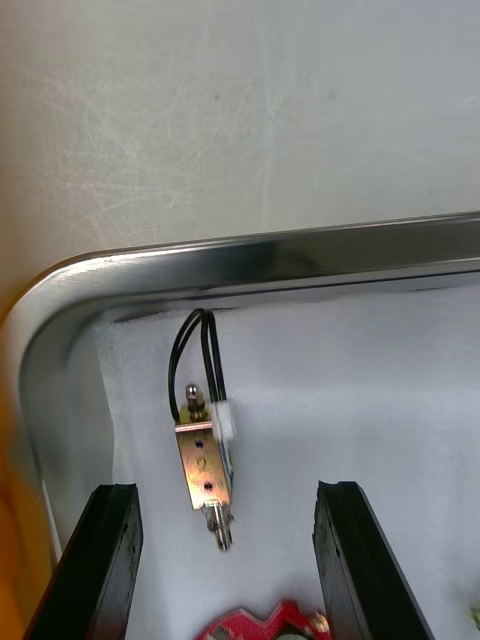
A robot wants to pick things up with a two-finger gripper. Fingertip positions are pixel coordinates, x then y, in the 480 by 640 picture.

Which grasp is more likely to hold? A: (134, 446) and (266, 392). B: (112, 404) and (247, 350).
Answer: A

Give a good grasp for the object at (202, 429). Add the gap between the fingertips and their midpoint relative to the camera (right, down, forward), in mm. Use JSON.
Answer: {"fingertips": [[158, 471], [269, 447]], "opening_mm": 39, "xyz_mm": [-6, 51, 135]}

